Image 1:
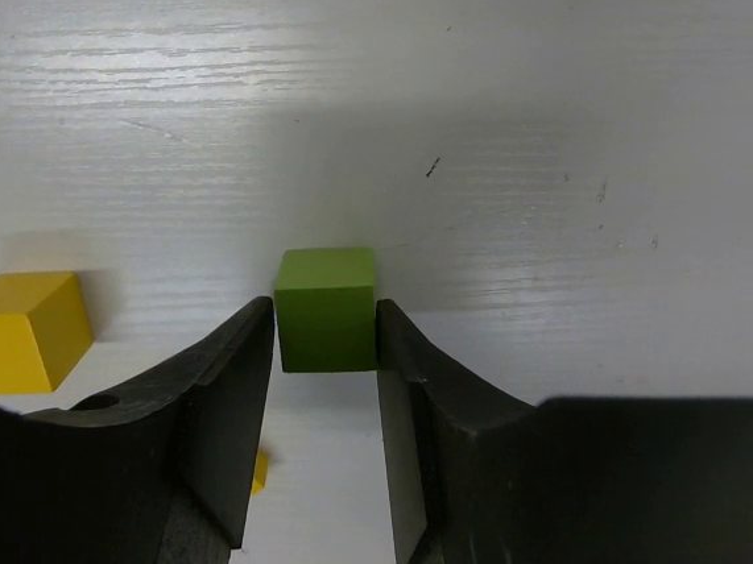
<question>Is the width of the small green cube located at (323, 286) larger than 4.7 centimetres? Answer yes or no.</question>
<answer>No.</answer>
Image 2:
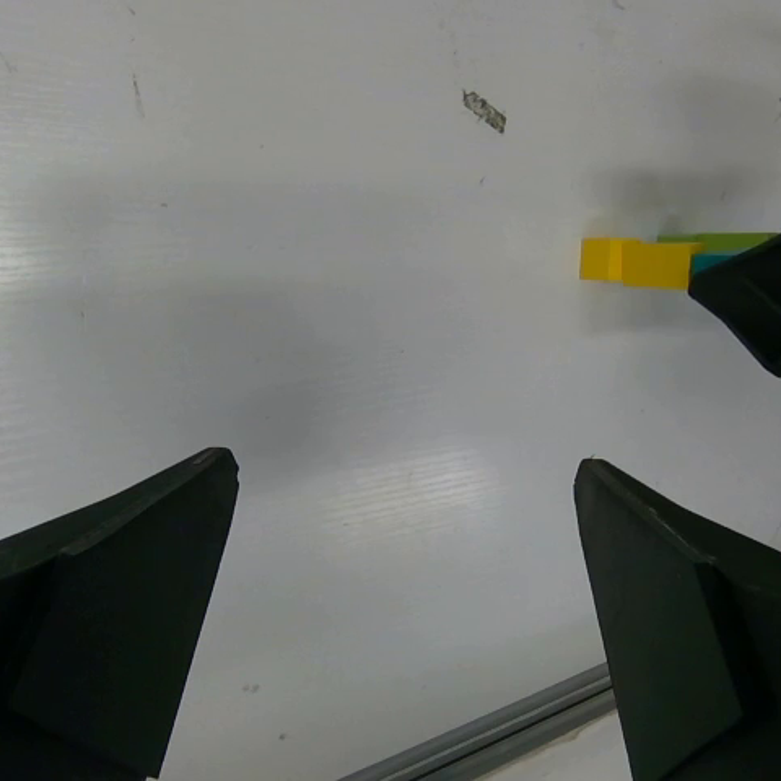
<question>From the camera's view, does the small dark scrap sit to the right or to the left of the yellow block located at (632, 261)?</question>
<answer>Left.</answer>
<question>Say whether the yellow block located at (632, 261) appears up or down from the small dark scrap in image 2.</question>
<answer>Down.</answer>
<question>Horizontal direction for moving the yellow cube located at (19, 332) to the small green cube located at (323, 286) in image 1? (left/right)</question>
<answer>Right.</answer>
